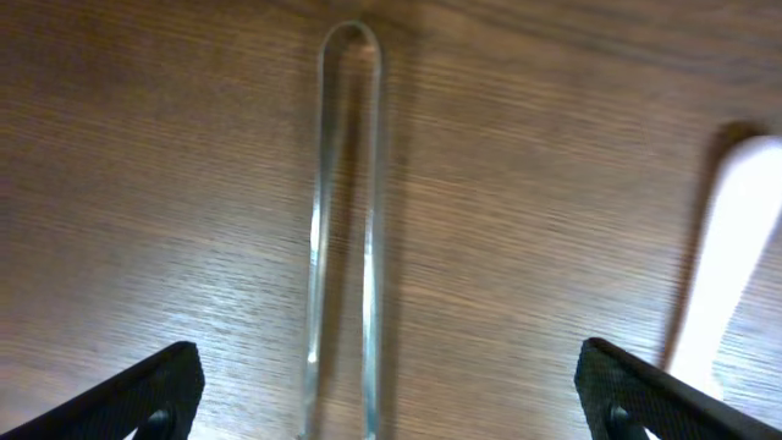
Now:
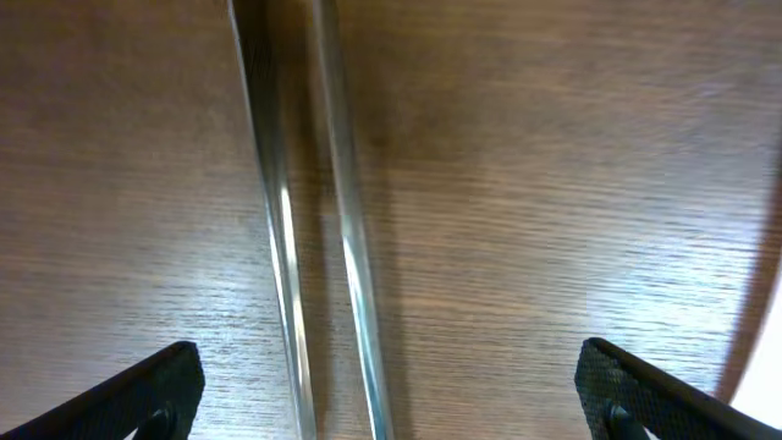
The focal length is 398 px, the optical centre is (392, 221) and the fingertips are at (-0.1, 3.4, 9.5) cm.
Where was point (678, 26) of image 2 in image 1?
[618, 109]
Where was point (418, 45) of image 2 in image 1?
[439, 97]
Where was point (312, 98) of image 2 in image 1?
[360, 127]
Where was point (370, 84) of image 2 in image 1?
[402, 120]
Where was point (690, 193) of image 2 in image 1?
[625, 229]
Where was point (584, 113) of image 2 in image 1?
[551, 160]
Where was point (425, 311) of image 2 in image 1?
[420, 298]
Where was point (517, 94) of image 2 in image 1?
[506, 140]
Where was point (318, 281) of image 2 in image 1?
[340, 262]
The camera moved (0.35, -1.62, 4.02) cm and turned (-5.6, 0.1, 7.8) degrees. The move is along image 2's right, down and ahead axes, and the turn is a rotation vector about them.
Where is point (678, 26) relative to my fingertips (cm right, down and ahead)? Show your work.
In image 1: (618, 109)
Lens distortion: small
Without the rotation = (618, 109) rotated by (5.6, -0.1, -7.8) degrees = (605, 35)
Disparity in x = 605 - 678 = -73 px
Pixels from centre = 605 - 392 = 213 px
Depth = (focal length * move right - pixels from centre * move ahead) / disparity = (398 * 0.35 - 213 * 4.02) / (-73) = (139.3 - 856.26) / (-73) = -716.96 / (-73) = 9.8 cm
Right of the camera: about 7.2 cm
Down from the camera: about -4.9 cm
From the fingertips = (right, down, depth) - fingertips = (7.2, -4.9, 9.8) - (-0.1, 3.4, 9.5) = (7.3, -8.3, 0.3) cm
Between the fingers? no
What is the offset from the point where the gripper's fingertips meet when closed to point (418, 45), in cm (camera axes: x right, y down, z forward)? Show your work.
In image 1: (439, 97)
Lens distortion: small
Without the rotation = (439, 97) rotated by (5.6, -0.1, -7.8) degrees = (419, 48)
Disparity in y = 48 - 45 = 3 px, too small to triangulate
Depth by eye: about 10.4 cm
Right of the camera = (x - centre x) * depth / focal length = (418 - 392) * 10.4 / 398 = 0.7 cm
Down from the camera = (y - centre y) * depth / focal length = (45 - 221) * 10.4 / 398 = -4.6 cm
From the fingertips = (right, down, depth) - fingertips = (0.7, -4.6, 10.4) - (-0.1, 3.4, 9.5) = (0.8, -8.0, 0.9) cm
Between the fingers? no
